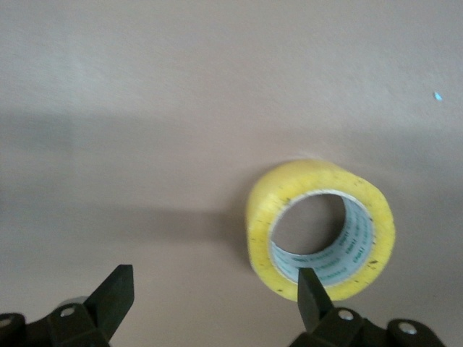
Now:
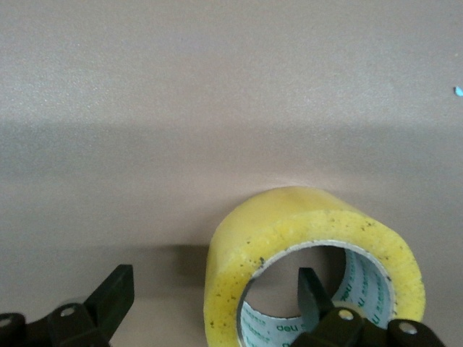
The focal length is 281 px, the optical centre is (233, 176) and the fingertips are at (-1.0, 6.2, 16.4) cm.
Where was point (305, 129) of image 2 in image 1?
[322, 118]
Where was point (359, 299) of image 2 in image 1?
[353, 240]
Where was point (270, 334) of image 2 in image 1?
[288, 261]
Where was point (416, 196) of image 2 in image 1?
[401, 171]
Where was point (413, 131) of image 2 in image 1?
[402, 124]
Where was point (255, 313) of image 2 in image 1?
[277, 248]
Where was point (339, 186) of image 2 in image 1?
[344, 160]
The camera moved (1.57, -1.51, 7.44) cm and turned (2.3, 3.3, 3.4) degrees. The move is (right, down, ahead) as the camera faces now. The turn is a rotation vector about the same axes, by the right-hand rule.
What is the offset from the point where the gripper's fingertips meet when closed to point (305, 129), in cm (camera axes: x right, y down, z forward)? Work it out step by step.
Match in image 1: (322, 118)
Lens distortion: small
Corrected for the turn = (322, 118) rotated by (-2.3, -3.3, -3.4) degrees = (301, 126)
Parallax in x = 301 - 305 = -4 px, too small to triangulate
Depth by eye ~ 16.5 cm
Right of the camera = (x - centre x) * depth / focal length = (305 - 233) * 16.5 / 281 = 4.2 cm
Down from the camera = (y - centre y) * depth / focal length = (129 - 176) * 16.5 / 281 = -2.8 cm
From the fingertips = (right, down, depth) - fingertips = (4.2, -2.8, 16.5) - (-1.0, 6.2, 16.4) = (5.2, -9.0, 0.1) cm
Would closing now pinch that exact spot? no
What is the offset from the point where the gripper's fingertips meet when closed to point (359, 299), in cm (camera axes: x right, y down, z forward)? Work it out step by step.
Match in image 1: (353, 240)
Lens distortion: small
Corrected for the turn = (353, 240) rotated by (-2.3, -3.3, -3.4) degrees = (339, 244)
Parallax in y = 244 - 299 = -55 px
Pixels from centre = 244 - 176 = 68 px
Depth = (focal length * move down - pixels from centre * move ahead) / parallax = (281 * (-1.51) - 68 * 7.44) / (-55) = (-424.31 - 505.92) / (-55) = -930.23 / (-55) = 16.9 cm
Right of the camera ~ 7.7 cm
Down from the camera ~ 7.5 cm
From the fingertips = (right, down, depth) - fingertips = (7.7, 7.5, 16.9) - (-1.0, 6.2, 16.4) = (8.7, 1.3, 0.5) cm
Would closing now pinch that exact spot? no
